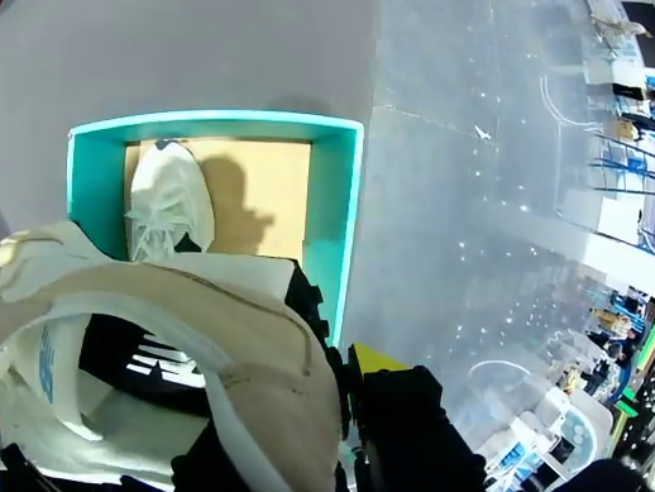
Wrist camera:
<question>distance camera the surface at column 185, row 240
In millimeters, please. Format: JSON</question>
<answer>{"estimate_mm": 282}</answer>
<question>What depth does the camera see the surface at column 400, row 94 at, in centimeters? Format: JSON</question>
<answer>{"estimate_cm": 112.9}</answer>
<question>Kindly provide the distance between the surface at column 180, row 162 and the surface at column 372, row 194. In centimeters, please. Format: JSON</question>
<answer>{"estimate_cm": 105.6}</answer>
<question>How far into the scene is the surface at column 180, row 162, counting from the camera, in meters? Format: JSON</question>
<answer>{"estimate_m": 0.264}</answer>
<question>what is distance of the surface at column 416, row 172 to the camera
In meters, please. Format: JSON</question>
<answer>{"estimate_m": 1.280}</answer>
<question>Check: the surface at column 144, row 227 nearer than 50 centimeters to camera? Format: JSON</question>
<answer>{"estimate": true}</answer>
